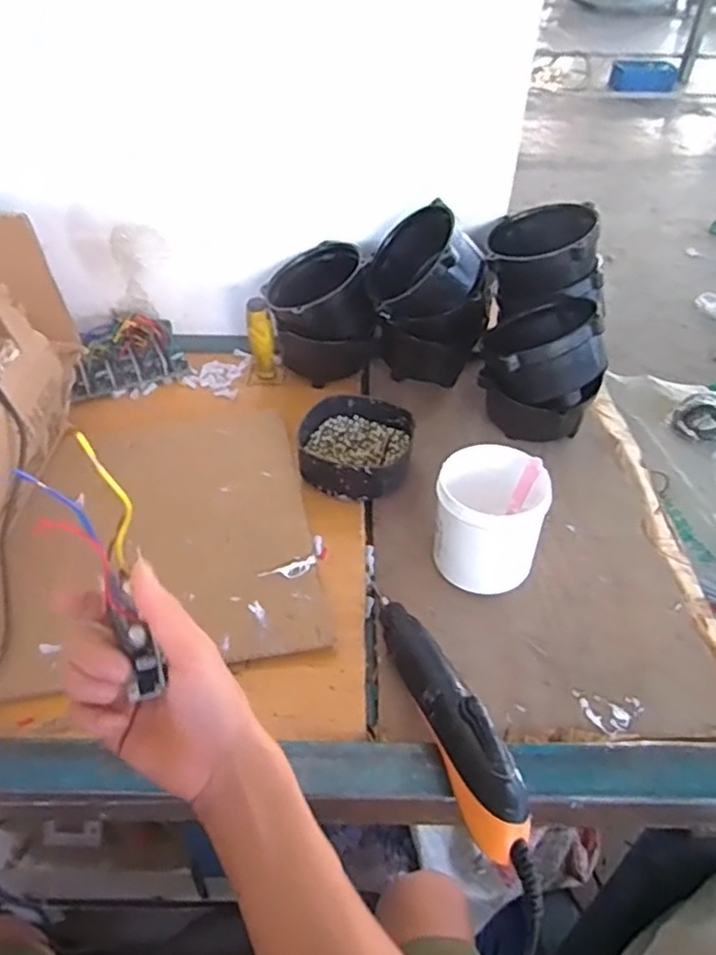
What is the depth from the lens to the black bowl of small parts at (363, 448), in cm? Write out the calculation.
Edge pixels: (297, 448), (412, 448)
Physical size parallel to the image plane ≈ 12.4 cm
Apparent size = 412 − 297 = 115 px
Focal length ≈ 680 px
Depth = focal length × physical size ÷ apparent size = 680 × 12.4 ÷ 115 = 73.3 cm
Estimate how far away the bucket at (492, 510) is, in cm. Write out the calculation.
Edge pixels: (489, 443), (489, 596)
Physical size parallel to the image plane ≈ 14.0 cm
Apparent size = 596 − 443 = 153 px
Depth = focal length × physical size ÷ apparent size = 680 × 14.0 ÷ 153 = 62.2 cm
